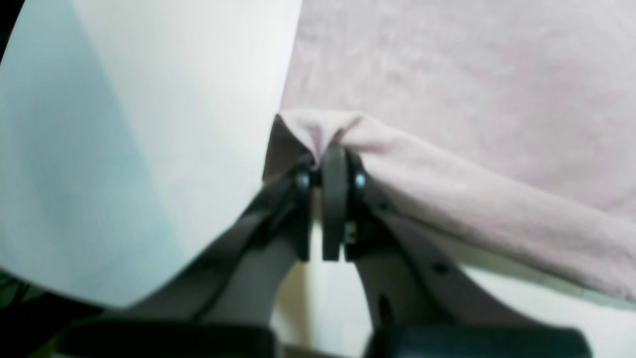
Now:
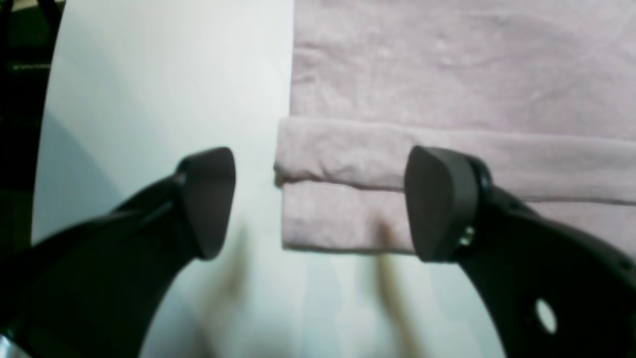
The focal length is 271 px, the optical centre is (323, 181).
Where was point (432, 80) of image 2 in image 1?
out of view
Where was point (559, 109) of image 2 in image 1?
[560, 49]
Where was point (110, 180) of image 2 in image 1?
[82, 32]
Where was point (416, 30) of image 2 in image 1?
out of view
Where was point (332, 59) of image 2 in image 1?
out of view
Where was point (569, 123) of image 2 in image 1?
[566, 64]
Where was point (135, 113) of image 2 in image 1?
out of view
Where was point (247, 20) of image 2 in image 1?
out of view
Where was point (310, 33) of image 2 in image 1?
out of view
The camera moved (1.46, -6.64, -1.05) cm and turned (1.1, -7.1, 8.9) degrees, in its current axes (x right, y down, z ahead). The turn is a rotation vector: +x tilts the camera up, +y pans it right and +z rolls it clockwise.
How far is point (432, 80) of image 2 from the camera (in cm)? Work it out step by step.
Match in image 1: out of view, so can't triangulate
Depth ~ 17.9 cm
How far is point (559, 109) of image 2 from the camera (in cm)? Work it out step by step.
Match in image 1: (560, 49)
Lens distortion: small
Without the rotation = (560, 49) rotated by (-1.1, 7.1, -8.9) degrees = (596, -2)
Parallax in y = -2 - 109 = -111 px
Pixels from centre = -2 - 181 = -183 px
Depth = (focal length * move down - pixels from centre * move ahead) / parallax = (271 * (-6.64) - (-183) * (-1.05)) / (-111) = (-1799.44 - 192.15) / (-111) = -1991.59 / (-111) = 17.9 cm
